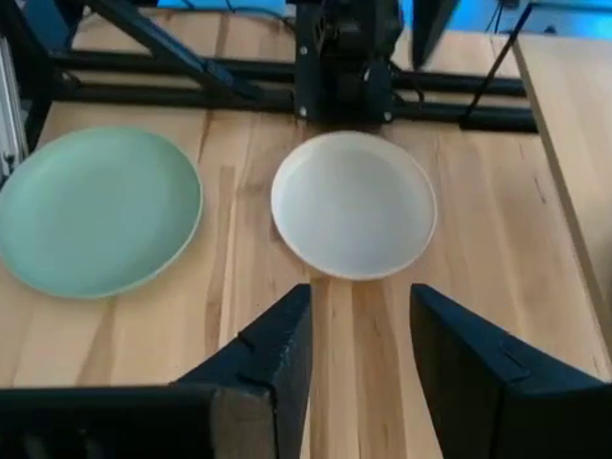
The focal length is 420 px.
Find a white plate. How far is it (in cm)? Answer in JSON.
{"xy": [352, 191], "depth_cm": 48.8}
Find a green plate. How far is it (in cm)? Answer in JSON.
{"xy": [97, 208], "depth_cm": 44.6}
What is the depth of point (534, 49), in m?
0.42
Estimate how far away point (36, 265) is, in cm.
40.1
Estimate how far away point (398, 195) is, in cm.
49.3
